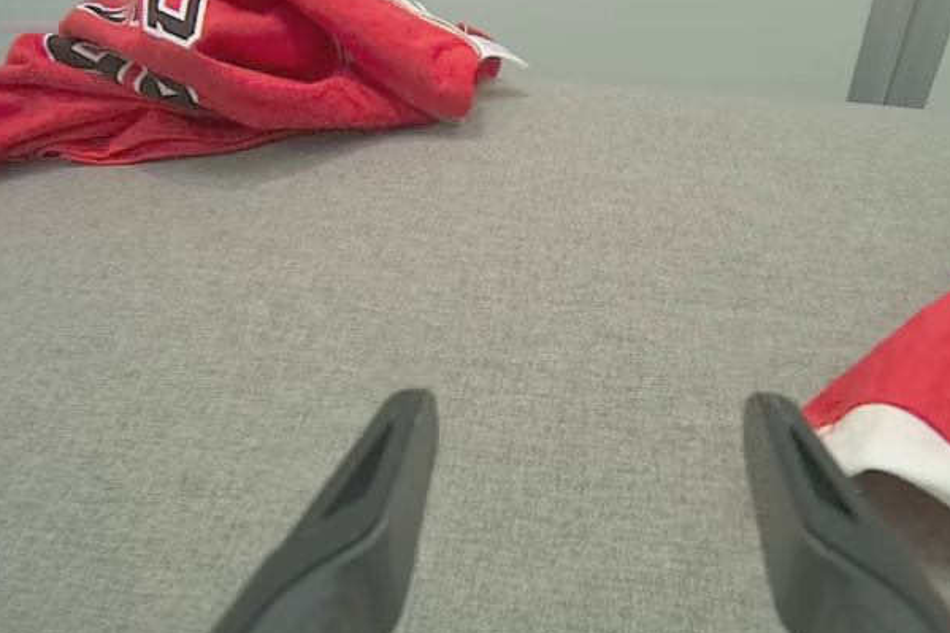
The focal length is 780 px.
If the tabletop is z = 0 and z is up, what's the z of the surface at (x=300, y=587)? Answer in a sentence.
Relative to the tabletop, the height of the surface at (x=300, y=587) is 101 mm.
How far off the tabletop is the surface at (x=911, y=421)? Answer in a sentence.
Relative to the tabletop, the height of the surface at (x=911, y=421) is 32 mm.
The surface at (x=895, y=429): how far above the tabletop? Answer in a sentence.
Relative to the tabletop, the height of the surface at (x=895, y=429) is 32 mm.
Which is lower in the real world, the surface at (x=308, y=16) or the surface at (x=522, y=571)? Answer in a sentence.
The one that's lower is the surface at (x=522, y=571).
